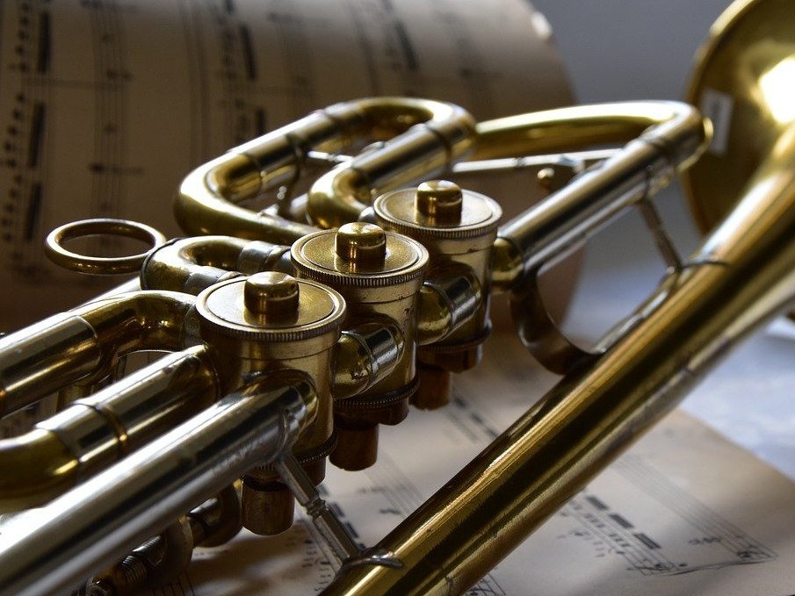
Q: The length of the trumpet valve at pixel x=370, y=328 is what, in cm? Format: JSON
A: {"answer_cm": 5.2}
